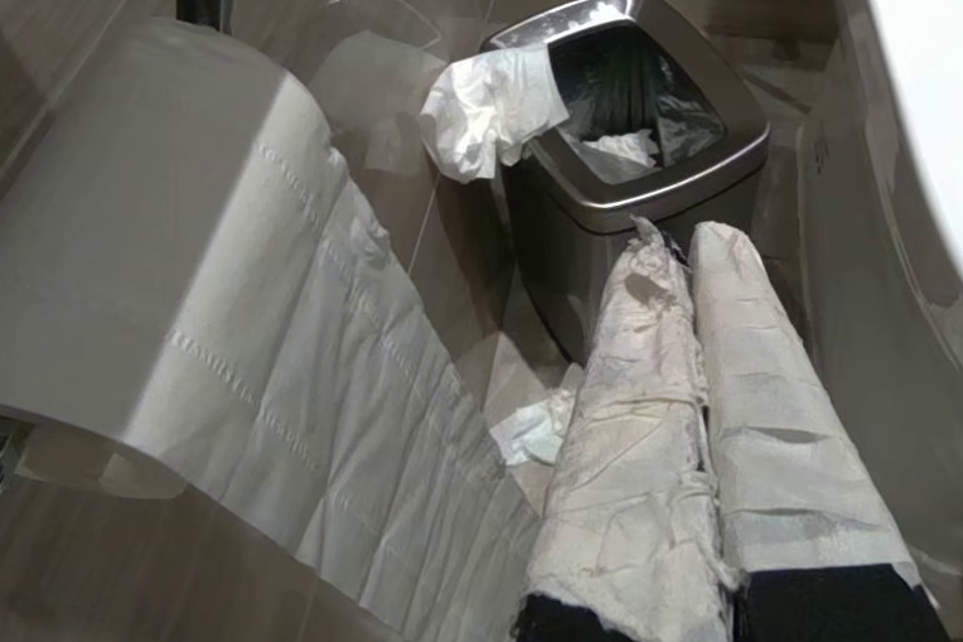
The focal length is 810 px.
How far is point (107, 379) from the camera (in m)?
0.165
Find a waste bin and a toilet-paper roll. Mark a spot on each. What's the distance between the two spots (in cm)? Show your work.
Waste bin: at (647, 77), depth ≈ 72.3 cm
Toilet-paper roll: at (177, 313), depth ≈ 17.7 cm
Offset across the image ≈ 24.3 cm
Depth offset = 72.3 - 17.7 = 54.6 cm
Straight-line distance = √(offset across the image² + depth offset²) = √(24.3² + 54.6²) = 59.8 cm
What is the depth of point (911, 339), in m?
0.483
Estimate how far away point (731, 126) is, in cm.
62.9
